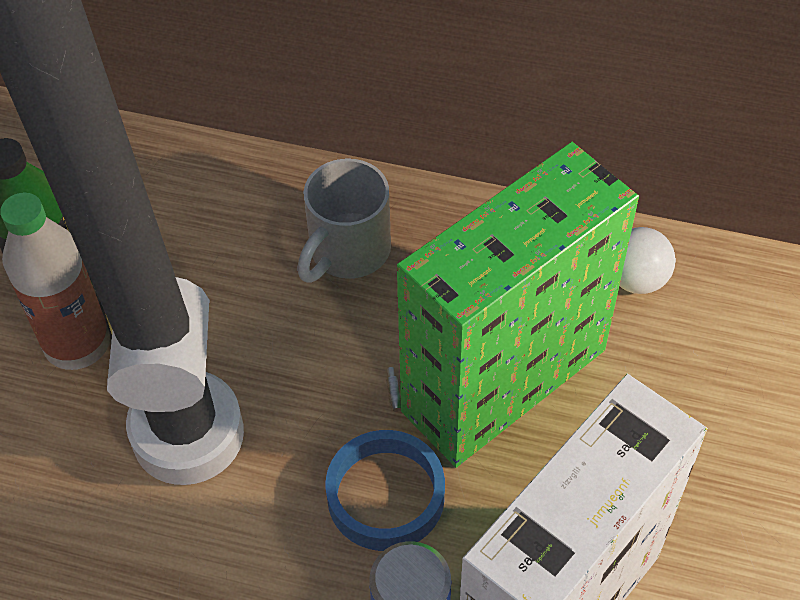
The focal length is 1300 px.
As the crow flies, the bottle seen at (52,285) to the mug seen at (346,203) is 28.4 cm.
The picture puts the mug seen at (346,203) at a depth of 115.4 cm.
Of the bottle seen at (52,285) and pixel (469,208), the one with the larger depth is pixel (469,208).
Comparing pixel (426,2) and pixel (343,166), the smaller distance from the camera belongs to pixel (343,166).
The plug seen at (393,390) has a depth from the camera of 105.6 cm.
The camera sees pixel (396,411) at a depth of 105.3 cm.
